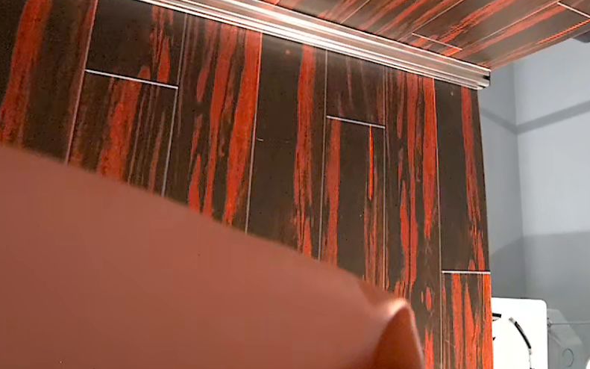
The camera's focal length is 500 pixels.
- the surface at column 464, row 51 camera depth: 33.9 inches.
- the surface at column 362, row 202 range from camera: 32.5 inches.
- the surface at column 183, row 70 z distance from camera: 30.0 inches.
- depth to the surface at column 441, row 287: 33.6 inches.
